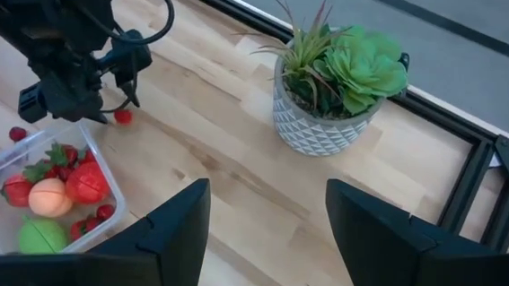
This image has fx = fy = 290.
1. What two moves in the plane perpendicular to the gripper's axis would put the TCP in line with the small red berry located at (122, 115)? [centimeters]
Aligning the claw with the small red berry located at (122, 115) in the gripper's frame takes 20.5 centimeters to the left and 6.4 centimeters down.
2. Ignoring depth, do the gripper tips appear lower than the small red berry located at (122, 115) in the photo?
Yes.
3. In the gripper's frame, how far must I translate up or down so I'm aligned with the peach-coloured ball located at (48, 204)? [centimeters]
The up/down move of the end effector in its own frame that lines it up with the peach-coloured ball located at (48, 204) is 15.1 centimeters down.
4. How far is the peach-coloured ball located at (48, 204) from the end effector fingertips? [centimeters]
The fingertips are 37.9 centimeters from the peach-coloured ball located at (48, 204).
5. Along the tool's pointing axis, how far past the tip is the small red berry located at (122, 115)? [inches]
That'd be 13.4 inches.
